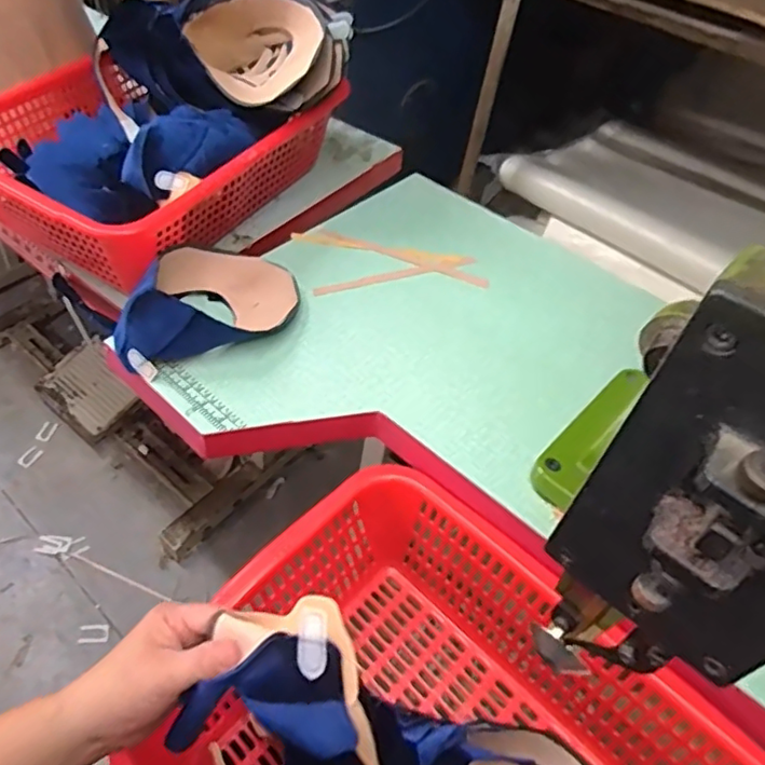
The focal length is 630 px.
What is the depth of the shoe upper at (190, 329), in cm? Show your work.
Edge pixels: (108, 345), (292, 275)
Actual size ≈ 20.0 cm
Size in pixels = sqrt((292 - 108)^2 + (345 - 275)^2) = 197 px
Distance from the camera = focal length * actual size / size in pixels = 630 * 20.0 / 197 = 64.0 cm
